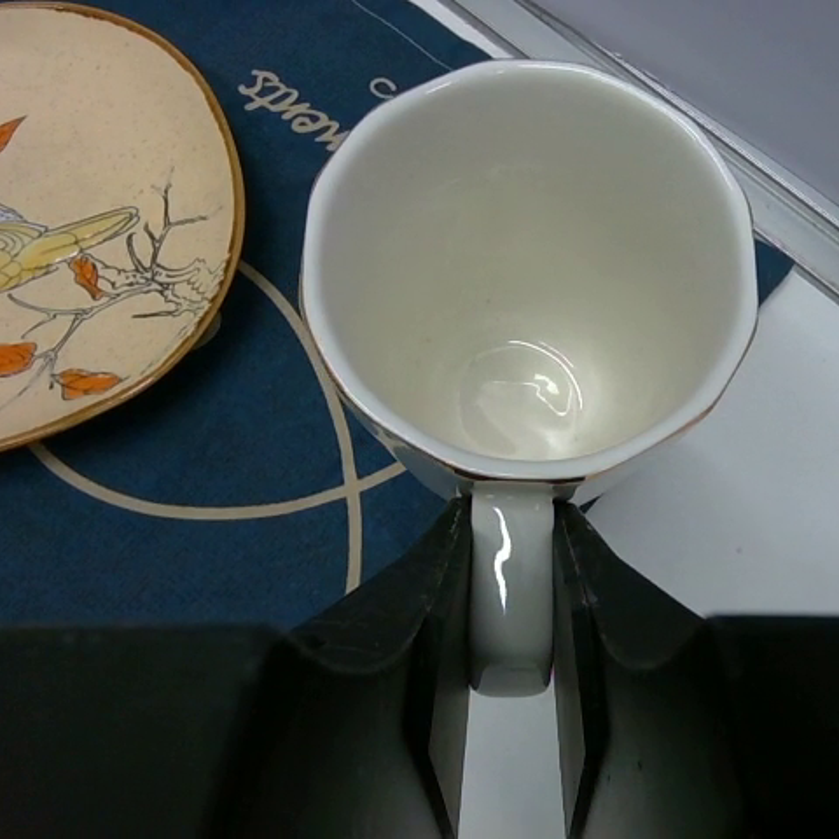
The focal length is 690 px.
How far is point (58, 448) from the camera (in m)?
0.252
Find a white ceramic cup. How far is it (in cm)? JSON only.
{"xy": [530, 301], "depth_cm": 18.2}
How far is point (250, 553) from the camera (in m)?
0.245
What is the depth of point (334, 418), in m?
0.262
